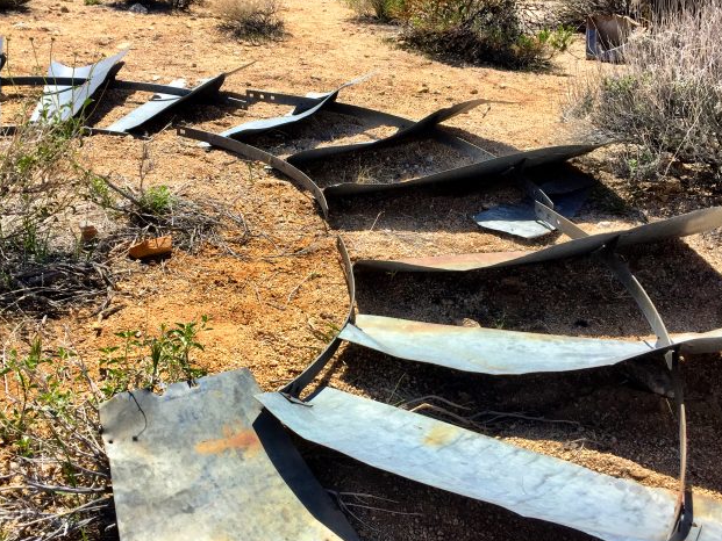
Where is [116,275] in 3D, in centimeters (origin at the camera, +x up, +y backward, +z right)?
(-2, -357, -114)

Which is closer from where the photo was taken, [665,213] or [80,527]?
[80,527]

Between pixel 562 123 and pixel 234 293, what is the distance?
313cm

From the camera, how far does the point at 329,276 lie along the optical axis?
3.76 m

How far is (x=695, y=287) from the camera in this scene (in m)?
3.85

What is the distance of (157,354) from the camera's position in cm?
267

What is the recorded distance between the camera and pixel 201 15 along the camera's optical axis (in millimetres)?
9201

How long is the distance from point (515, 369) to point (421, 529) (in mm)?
745

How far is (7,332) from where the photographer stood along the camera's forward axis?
311cm

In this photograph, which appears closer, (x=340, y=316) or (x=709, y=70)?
(x=340, y=316)

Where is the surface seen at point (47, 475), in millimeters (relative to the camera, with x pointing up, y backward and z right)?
(-655, -2444, -1002)

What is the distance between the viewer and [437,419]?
9.27 feet

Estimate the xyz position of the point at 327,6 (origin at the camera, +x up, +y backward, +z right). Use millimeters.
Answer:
(3520, -10215, -449)

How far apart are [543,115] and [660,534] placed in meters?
4.28

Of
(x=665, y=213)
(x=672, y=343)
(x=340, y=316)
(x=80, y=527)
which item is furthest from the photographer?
(x=665, y=213)

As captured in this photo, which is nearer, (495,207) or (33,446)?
(33,446)

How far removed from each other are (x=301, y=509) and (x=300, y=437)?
0.31 m

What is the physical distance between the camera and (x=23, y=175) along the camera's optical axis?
11.1ft

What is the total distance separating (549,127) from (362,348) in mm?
3146

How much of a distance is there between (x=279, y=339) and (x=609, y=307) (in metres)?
1.59

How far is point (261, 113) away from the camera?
5851 mm

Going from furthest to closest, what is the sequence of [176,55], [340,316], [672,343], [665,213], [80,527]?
[176,55] → [665,213] → [340,316] → [672,343] → [80,527]

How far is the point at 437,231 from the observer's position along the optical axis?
14.1 ft
